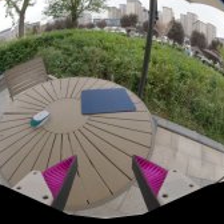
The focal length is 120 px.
Camera distance of the round desk at (83, 144)? [inches] Leave out the unit. -> 14.7
Camera distance of the point at (186, 178)? [inches] Leave out the unit. -> 3.1
Camera distance of the point at (179, 167)? [inches] Leave out the unit. -> 42.2
Camera distance of the slatted wooden chair at (26, 76)? [inches] Leave out the unit. -> 34.7
Camera distance of the mouse at (40, 119)? [inches] Leave out the unit. -> 15.9
Camera distance of the dark parasol pole at (148, 44)? [inches] Leave out the unit. -> 30.9
Where along the depth axis is the dark blue mat at (108, 100), counting from the camera? [inches] Leave out the unit. -> 22.6
